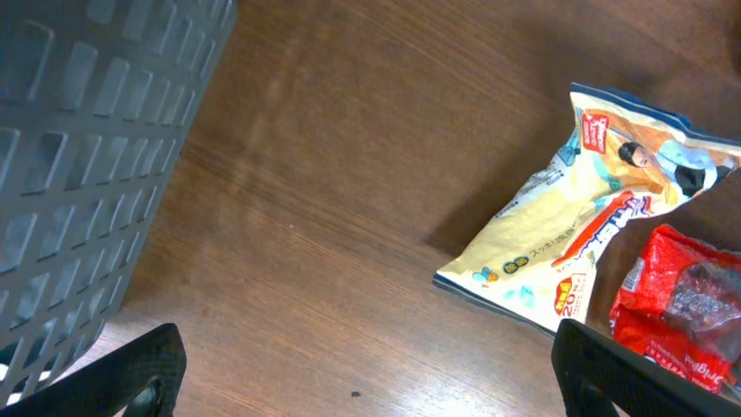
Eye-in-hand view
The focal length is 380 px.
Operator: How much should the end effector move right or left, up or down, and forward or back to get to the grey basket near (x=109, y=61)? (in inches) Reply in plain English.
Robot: To get to the grey basket: 4.3 inches to the left, 2.3 inches up and 3.9 inches forward.
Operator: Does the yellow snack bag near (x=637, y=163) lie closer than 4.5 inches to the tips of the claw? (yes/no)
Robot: No.
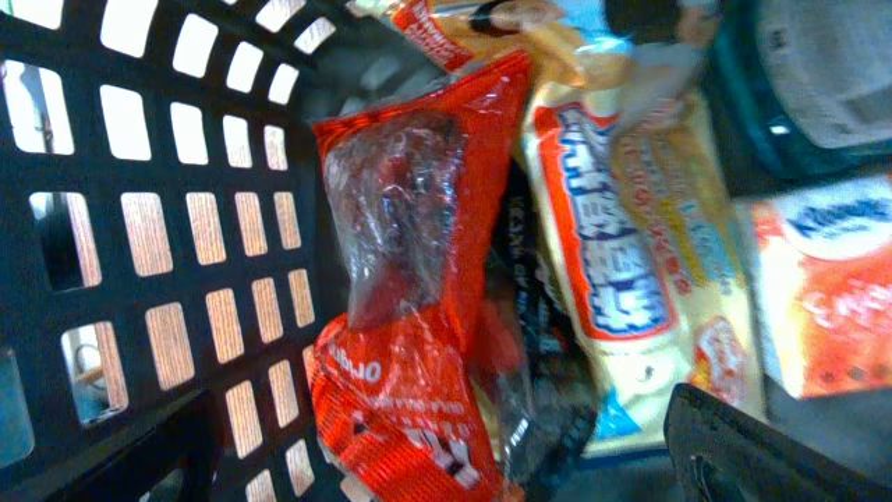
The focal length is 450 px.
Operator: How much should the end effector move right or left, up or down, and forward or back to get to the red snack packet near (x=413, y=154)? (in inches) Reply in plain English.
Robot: To get to the red snack packet near (x=413, y=154): 0.4 inches to the left, 1.4 inches up and 2.8 inches forward.
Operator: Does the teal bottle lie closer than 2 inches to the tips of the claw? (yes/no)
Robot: No.
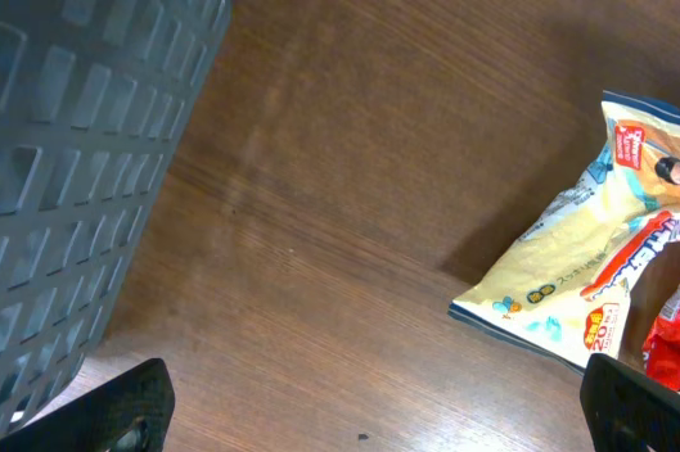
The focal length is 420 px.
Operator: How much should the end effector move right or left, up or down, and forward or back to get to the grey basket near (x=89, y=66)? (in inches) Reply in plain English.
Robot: To get to the grey basket: 4.3 inches to the left, 2.4 inches up and 3.9 inches forward.
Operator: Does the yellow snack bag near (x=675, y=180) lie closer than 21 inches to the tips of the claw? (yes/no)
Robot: Yes.
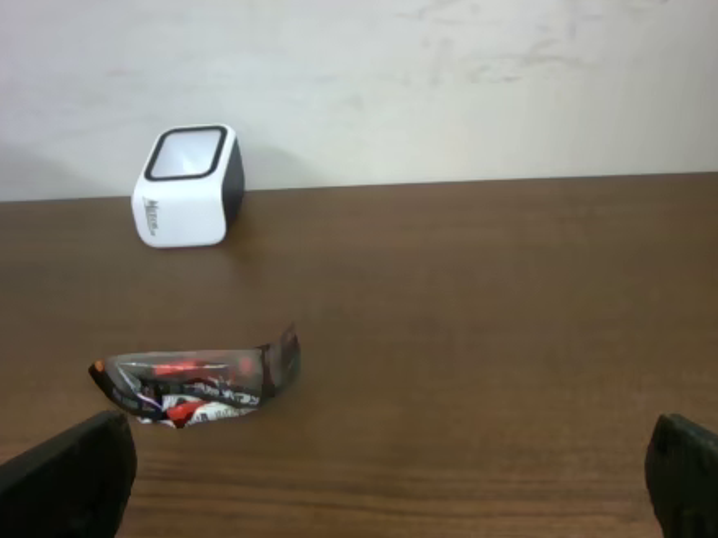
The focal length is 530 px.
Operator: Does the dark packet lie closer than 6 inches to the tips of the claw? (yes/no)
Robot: No.
